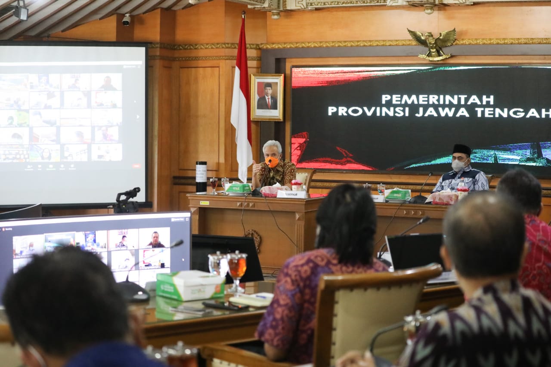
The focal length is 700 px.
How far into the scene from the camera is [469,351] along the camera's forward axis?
134 cm

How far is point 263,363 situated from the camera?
231 centimetres

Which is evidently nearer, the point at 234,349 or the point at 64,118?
the point at 234,349

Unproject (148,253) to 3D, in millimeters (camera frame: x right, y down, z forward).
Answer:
(-528, 292, 2932)

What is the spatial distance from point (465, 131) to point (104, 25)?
14.6 ft

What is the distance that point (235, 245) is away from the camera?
11.0 ft

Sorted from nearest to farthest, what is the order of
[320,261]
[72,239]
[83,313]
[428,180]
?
[83,313], [320,261], [72,239], [428,180]

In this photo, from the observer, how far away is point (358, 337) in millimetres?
2113

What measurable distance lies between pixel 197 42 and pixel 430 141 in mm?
3120

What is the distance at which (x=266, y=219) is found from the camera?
6.61m

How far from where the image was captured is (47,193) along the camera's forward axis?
761 centimetres

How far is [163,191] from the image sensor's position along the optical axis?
8.73 metres

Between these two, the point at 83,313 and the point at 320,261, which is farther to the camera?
the point at 320,261

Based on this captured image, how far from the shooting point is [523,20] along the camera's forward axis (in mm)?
7625

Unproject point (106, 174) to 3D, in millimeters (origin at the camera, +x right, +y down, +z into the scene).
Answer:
(-1861, -95, 7730)

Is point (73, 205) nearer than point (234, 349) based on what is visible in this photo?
No

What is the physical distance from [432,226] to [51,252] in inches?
212

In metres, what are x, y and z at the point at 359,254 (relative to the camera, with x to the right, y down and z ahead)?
(0.27, 0.23, 2.23)

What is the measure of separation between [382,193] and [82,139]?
11.0 ft

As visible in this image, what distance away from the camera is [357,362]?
1629 millimetres

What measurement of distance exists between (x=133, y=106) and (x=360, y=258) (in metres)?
5.86

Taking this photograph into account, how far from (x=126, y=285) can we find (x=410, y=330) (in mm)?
1374

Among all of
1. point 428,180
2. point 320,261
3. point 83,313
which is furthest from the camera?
point 428,180
